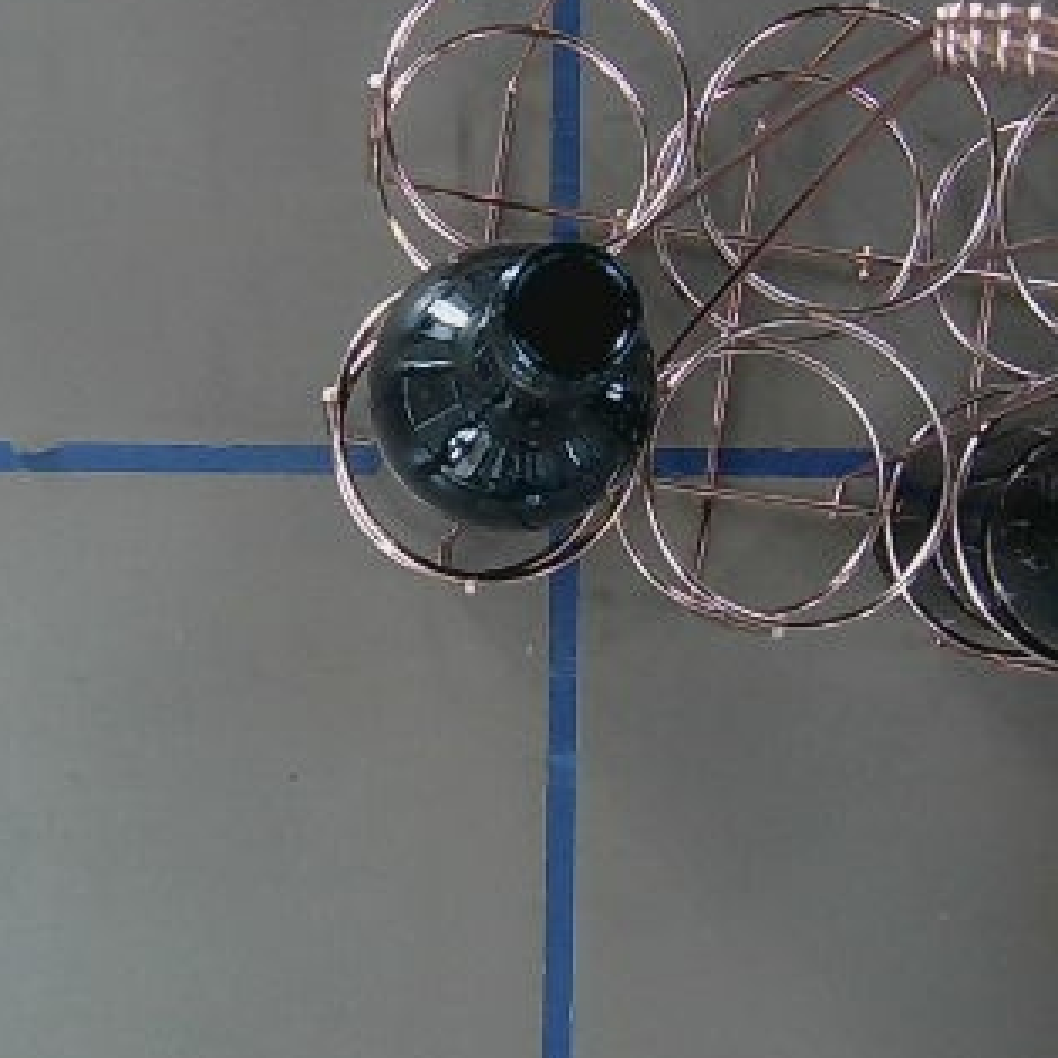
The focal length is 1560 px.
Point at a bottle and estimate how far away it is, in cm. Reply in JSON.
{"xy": [517, 355], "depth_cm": 28.4}
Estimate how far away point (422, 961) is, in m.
0.534
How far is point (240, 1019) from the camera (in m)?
0.532
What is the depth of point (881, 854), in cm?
54.0
